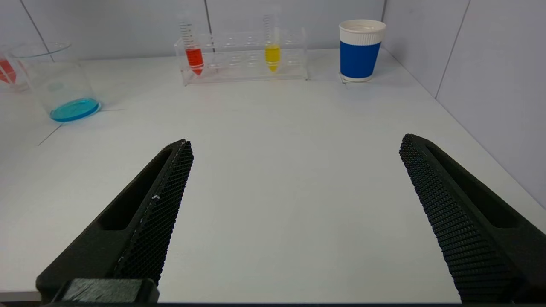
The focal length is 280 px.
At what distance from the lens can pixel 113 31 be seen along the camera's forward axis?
0.639 meters

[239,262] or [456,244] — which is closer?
[456,244]

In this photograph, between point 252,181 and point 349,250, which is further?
point 252,181

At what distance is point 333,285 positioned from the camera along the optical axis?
0.215 meters

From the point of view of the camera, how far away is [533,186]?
0.913 feet

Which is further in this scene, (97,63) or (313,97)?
(97,63)

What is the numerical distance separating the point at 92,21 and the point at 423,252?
77.2cm

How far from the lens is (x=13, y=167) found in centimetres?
35.2

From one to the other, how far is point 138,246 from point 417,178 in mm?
102

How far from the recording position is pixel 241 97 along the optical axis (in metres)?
0.476

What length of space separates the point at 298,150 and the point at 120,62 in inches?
21.44

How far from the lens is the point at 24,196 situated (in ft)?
1.019

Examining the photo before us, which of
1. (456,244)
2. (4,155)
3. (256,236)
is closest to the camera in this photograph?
(456,244)

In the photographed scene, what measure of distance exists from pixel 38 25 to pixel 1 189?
1.664ft

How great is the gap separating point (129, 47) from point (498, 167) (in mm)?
749

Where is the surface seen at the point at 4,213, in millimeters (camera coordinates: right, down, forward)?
(-285, 60, 291)

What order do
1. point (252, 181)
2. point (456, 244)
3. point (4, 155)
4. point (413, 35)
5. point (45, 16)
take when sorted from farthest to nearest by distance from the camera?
point (45, 16) > point (413, 35) > point (4, 155) > point (252, 181) > point (456, 244)

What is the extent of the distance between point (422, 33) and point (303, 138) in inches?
11.92

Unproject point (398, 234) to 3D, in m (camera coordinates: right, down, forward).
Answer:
(0.111, 0.070, 0.249)

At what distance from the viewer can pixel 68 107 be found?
0.429 metres

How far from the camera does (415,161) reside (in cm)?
11.2

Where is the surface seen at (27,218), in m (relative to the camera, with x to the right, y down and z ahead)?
(-0.255, 0.063, 0.284)

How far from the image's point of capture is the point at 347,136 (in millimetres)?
374
